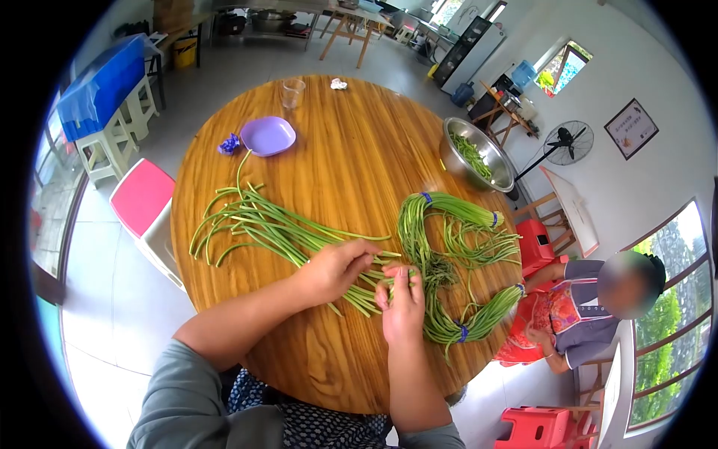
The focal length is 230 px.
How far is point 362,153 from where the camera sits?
60.3 cm

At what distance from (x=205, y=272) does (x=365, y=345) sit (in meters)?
0.317

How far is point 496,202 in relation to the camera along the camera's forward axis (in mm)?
818

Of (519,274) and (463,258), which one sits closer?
(463,258)

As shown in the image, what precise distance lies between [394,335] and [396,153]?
20.32 inches

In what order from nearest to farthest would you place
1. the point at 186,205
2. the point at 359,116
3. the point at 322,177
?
the point at 186,205 < the point at 322,177 < the point at 359,116

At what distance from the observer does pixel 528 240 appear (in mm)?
1295

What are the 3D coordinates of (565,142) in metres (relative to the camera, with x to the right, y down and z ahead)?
(2.210, -1.034, 1.927)

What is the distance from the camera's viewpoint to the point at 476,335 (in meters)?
0.459

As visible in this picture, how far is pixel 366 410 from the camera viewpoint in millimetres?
318

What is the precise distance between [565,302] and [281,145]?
114.7 centimetres

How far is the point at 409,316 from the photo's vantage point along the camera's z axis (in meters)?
0.321

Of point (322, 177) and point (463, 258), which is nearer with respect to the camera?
point (322, 177)

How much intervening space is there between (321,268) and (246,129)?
43.5 cm

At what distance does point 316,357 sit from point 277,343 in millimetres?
69

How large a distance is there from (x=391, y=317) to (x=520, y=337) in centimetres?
82.0

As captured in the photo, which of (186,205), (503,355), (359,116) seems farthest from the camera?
(503,355)

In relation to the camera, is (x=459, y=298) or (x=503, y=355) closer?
(x=459, y=298)

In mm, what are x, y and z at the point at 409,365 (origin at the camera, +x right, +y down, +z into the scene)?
(46, 213, 312)

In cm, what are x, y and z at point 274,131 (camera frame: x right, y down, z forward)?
(-26.1, -24.2, 49.1)

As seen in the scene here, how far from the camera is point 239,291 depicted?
33.0 cm

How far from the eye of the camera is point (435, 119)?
92.1 cm

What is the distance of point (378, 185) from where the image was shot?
574mm
